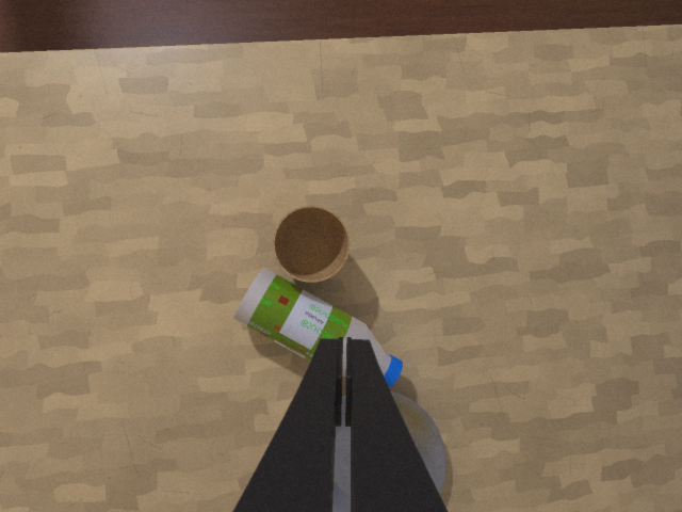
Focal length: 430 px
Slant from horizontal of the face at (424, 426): 31 deg
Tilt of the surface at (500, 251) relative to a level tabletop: 0 deg
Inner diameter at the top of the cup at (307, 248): 7 cm
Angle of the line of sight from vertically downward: 6 deg
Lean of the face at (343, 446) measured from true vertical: 90 deg
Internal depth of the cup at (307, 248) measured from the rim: 6 cm
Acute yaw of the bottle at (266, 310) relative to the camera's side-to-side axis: 29 deg
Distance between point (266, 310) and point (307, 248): 9 cm
